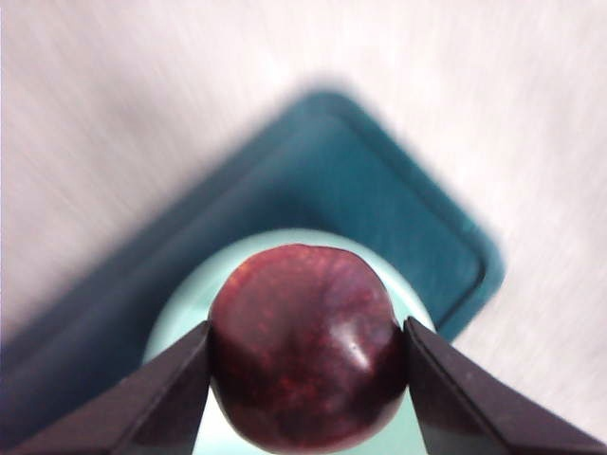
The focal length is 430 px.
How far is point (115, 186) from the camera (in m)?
0.25
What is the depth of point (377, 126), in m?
0.27
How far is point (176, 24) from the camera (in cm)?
27.3
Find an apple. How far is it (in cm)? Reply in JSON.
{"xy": [308, 367], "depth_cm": 10.0}
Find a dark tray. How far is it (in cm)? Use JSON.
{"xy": [323, 170], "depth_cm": 26.2}
